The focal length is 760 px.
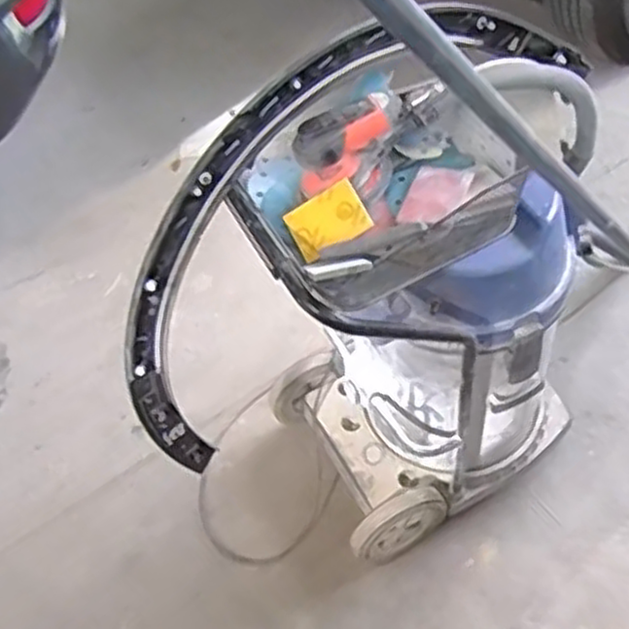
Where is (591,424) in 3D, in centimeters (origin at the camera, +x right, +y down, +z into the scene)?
(57.9, 22.9, 158.3)

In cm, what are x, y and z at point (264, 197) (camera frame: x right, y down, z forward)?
(-6.9, -16.3, 107.1)

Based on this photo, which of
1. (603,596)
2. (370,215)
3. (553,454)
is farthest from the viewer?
(553,454)

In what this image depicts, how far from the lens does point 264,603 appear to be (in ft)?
4.744

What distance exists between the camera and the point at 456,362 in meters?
1.177

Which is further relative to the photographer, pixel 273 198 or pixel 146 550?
pixel 146 550

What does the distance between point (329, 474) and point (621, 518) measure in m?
0.578

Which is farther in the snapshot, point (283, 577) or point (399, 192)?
point (283, 577)

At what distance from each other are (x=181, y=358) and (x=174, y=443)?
0.559 meters

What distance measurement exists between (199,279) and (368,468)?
2.298 feet

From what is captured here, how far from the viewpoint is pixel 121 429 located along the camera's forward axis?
1682 millimetres

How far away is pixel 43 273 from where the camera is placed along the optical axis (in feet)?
6.243

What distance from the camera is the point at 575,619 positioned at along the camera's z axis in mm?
1335

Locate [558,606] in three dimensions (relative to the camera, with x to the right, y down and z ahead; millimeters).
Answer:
(434, 519, 1353)

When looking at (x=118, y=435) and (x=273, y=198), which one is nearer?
(x=273, y=198)

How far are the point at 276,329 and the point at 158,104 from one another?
900 millimetres

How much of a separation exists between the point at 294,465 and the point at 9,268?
907 mm

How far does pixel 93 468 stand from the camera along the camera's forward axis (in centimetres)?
163.4

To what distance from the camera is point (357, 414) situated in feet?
4.973

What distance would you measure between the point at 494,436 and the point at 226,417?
608mm

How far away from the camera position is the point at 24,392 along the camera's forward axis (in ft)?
5.692

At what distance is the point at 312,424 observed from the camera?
1541 millimetres

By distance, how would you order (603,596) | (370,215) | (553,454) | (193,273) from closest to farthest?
(370,215)
(603,596)
(553,454)
(193,273)
